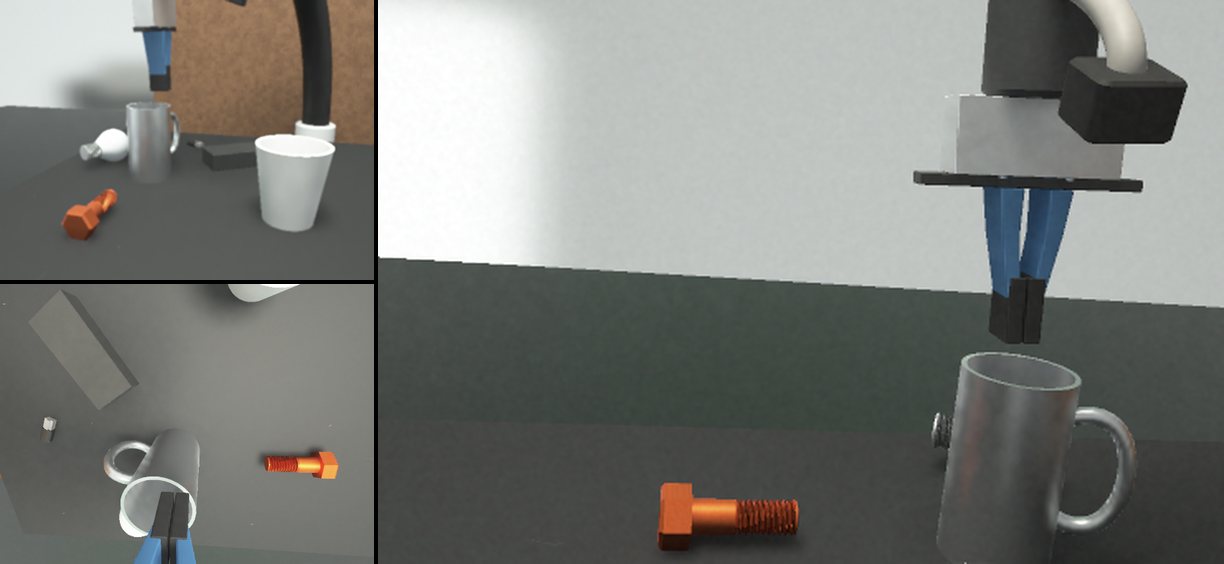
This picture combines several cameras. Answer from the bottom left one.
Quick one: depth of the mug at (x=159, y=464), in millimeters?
174
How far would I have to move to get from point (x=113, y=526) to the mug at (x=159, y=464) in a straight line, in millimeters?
229
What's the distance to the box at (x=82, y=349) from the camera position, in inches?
8.3
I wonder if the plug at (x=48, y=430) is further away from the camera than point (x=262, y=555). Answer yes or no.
no
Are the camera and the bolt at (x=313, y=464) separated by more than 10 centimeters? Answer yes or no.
yes
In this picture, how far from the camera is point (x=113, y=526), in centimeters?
33.0
